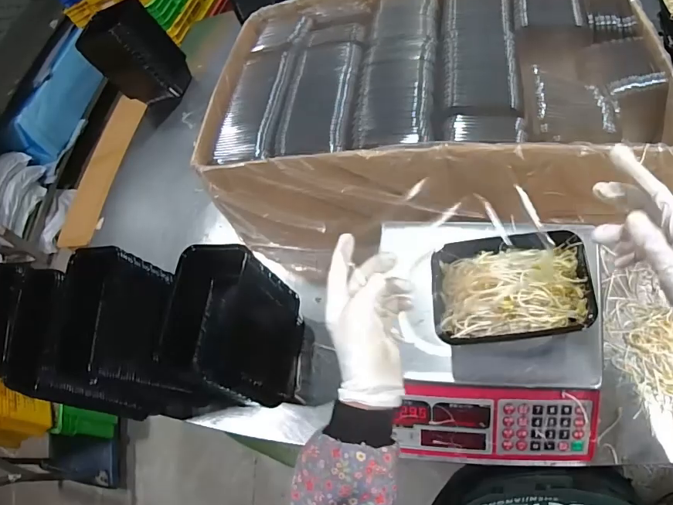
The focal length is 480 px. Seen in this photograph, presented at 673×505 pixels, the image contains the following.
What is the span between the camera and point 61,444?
1.652 m

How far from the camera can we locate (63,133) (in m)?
2.451

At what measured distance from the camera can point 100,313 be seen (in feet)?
2.035

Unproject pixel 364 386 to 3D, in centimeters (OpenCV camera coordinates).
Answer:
(2.2, 11.7, 40.7)

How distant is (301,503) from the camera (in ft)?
1.286

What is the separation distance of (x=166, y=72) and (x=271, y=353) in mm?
838

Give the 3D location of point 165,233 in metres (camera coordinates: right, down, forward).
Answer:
(-0.350, -0.039, 0.924)

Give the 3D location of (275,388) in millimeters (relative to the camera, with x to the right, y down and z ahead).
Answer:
(-91, 187, 645)

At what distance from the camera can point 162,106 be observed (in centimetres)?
118.0

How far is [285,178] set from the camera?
0.674 meters

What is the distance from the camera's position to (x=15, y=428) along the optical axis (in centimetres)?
121.4

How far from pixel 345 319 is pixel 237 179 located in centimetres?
36.1

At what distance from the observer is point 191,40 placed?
1427mm

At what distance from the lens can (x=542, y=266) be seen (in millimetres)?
489
